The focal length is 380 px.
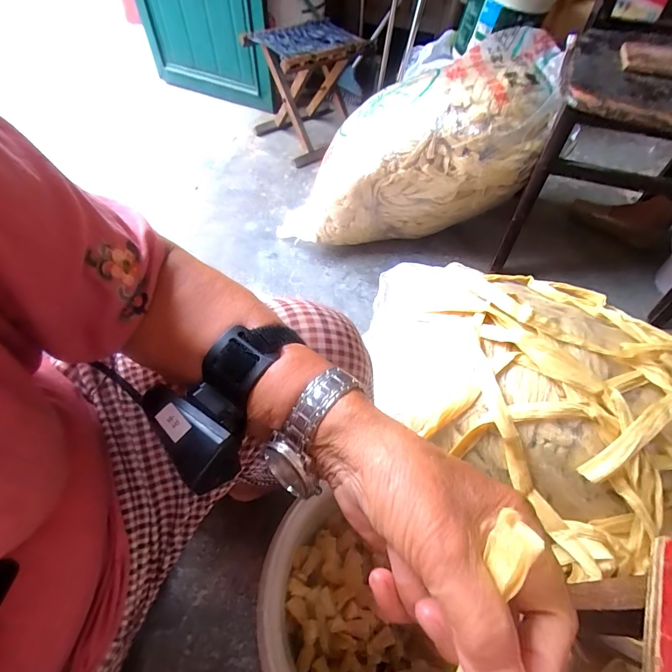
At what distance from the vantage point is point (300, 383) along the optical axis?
20.7cm

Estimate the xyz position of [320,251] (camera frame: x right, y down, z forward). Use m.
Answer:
(-0.041, -0.221, 0.996)

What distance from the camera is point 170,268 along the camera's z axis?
0.25 m

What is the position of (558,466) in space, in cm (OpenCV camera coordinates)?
(27.9, 16.3, 47.7)

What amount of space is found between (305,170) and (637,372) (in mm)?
1034

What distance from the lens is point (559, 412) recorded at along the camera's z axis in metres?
0.47

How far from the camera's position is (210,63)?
4.576 ft

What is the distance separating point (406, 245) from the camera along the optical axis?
1.00 metres

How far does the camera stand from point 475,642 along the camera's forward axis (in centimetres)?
13.4

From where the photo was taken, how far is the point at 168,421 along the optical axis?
0.715 ft

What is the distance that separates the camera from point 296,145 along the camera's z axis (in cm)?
129.7

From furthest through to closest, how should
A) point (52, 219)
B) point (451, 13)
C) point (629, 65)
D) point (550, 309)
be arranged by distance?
point (451, 13), point (629, 65), point (550, 309), point (52, 219)

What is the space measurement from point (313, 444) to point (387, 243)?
0.87 m

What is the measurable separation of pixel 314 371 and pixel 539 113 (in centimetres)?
81.1

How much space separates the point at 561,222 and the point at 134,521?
1.27 m

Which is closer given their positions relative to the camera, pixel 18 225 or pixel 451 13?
pixel 18 225

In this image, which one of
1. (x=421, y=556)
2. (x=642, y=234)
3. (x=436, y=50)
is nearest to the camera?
(x=421, y=556)

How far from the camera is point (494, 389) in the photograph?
0.50 meters

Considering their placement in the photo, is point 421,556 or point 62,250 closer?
point 421,556

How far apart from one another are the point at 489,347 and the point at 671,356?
23.1 cm

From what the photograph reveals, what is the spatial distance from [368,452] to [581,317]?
1.829 feet

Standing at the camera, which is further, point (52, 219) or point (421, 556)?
point (52, 219)

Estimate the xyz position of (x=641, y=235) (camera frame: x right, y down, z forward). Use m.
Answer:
(0.861, -0.282, 1.075)
